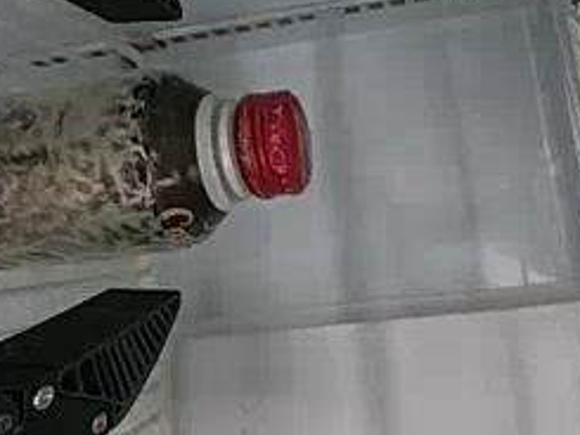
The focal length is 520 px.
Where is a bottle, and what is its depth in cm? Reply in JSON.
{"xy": [67, 176], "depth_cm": 15.8}
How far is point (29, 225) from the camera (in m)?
0.164
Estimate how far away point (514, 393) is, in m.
0.287
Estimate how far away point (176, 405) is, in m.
0.310
